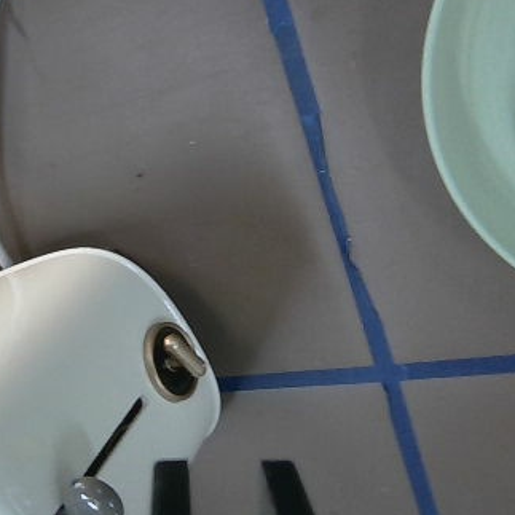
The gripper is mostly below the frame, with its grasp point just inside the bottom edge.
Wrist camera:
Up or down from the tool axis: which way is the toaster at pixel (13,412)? down
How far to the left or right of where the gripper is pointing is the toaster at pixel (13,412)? 2.9 in to the left
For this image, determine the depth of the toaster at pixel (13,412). ~11.5 in
